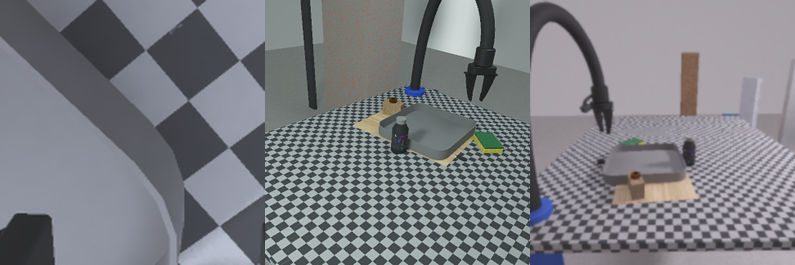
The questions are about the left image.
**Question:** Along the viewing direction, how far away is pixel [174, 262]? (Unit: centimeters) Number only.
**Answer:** 19.0

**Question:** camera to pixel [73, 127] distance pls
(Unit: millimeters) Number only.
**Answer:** 214

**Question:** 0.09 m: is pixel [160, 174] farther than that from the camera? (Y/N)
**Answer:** Y

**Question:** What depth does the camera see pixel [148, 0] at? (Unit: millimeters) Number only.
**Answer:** 201

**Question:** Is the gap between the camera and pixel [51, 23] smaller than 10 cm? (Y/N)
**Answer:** N

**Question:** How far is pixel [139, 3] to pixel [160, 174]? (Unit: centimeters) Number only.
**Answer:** 5.2

